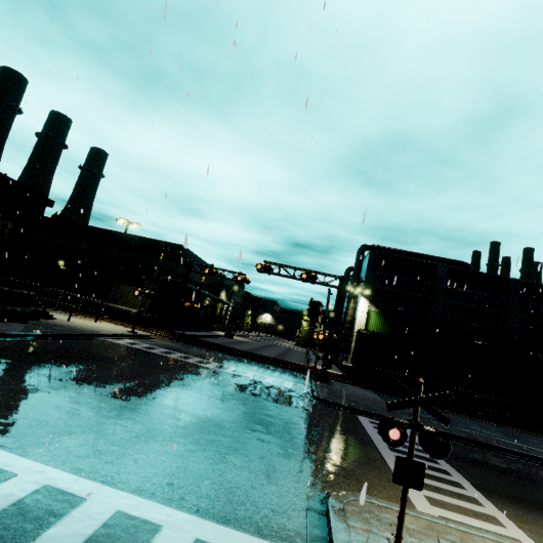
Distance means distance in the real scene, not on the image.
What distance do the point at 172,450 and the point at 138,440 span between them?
3.04 ft

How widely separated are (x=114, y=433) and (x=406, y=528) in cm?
702

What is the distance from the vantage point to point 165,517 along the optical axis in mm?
5664

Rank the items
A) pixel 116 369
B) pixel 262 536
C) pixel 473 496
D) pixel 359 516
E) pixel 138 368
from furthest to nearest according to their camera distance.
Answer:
1. pixel 138 368
2. pixel 116 369
3. pixel 473 496
4. pixel 359 516
5. pixel 262 536

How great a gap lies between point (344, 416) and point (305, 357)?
41482 millimetres

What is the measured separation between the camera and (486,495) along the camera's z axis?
10597 millimetres

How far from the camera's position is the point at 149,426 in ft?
31.0

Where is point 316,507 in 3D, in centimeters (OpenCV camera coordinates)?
(94, 505, 710)

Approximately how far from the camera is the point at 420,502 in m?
8.84

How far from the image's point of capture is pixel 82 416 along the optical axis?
29.6ft

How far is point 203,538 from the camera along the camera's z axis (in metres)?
5.39

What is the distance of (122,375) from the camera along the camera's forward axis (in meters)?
14.5

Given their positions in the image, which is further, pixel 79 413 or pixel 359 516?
pixel 79 413

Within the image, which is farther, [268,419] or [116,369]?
[116,369]

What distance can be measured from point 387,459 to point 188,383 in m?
9.25

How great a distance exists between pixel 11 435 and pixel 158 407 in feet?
15.6

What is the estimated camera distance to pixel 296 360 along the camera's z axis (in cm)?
4622

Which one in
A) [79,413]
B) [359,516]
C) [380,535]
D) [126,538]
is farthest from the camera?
[79,413]

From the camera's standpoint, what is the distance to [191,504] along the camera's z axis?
623cm

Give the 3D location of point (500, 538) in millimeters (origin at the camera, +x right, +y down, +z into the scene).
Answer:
(4954, 5801, 7273)

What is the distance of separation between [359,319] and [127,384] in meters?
29.8

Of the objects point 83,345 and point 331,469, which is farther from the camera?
point 83,345

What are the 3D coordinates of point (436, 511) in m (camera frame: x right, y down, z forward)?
(4.21, 6.15, 8.53)
